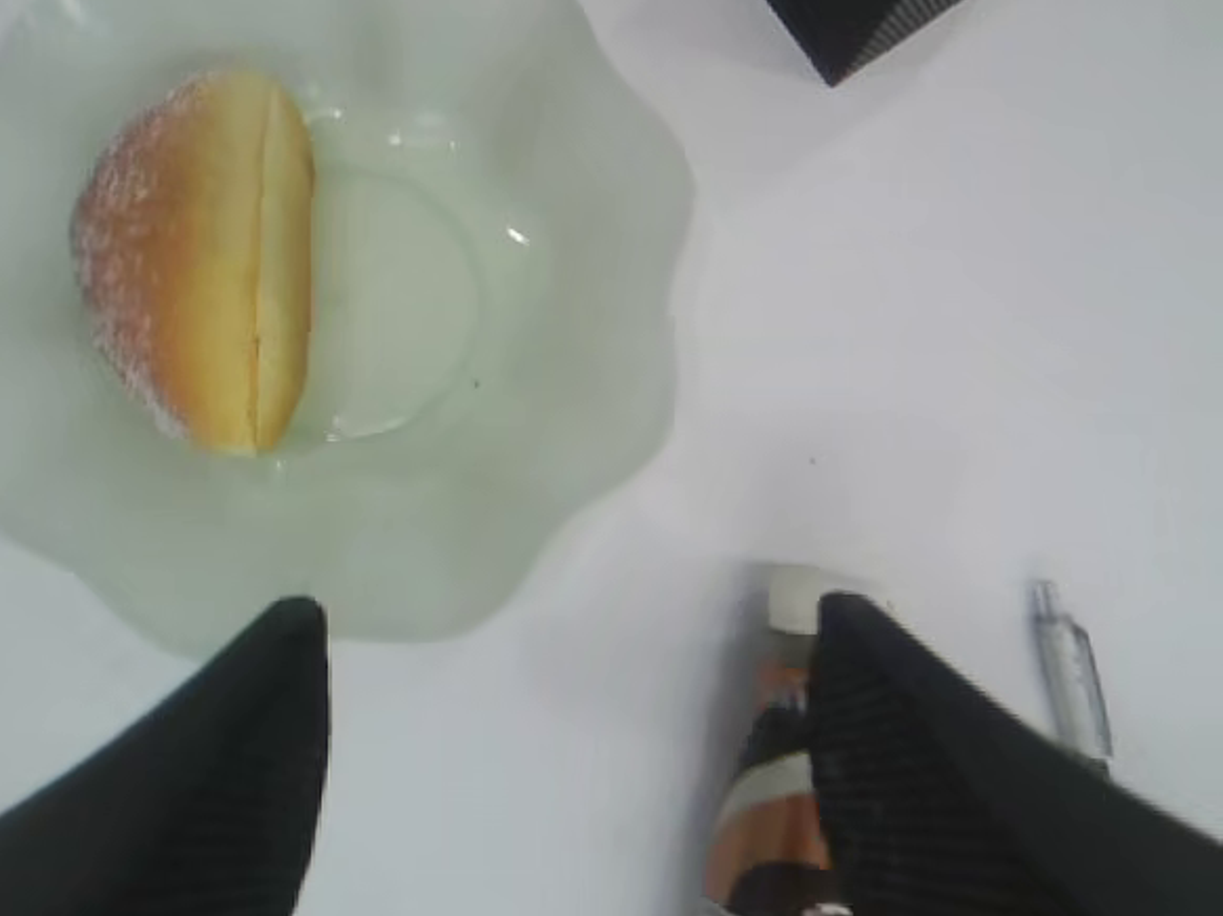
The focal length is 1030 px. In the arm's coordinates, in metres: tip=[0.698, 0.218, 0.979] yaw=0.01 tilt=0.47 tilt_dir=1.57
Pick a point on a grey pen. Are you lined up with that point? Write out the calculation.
Grey pen: pixel (1062, 641)
Where the gripper would land: (555, 561)
Offset right in the picture ~ 0.161 m
Offset up in the picture ~ -0.023 m
Picture right, in the arm's axes = (cos(yaw), sin(yaw)) = (cos(0.01), sin(0.01)) = (1.000, 0.010)
Picture up, in the arm's axes = (-sin(yaw), cos(yaw)) = (-0.010, 1.000)
Move = offset right * picture right + offset up * picture up = 0.161 * (1.000, 0.010) + (-0.023) * (-0.010, 1.000) = (0.161, -0.021) m
Goal = tip + move = (0.698, 0.218) + (0.161, -0.021) = (0.859, 0.197) m
Length of the move = sqrt(0.161**2 + (-0.021)**2) = 0.162 m
Lined up (within 0.02 m)? 0.162 >= 0.02, so no
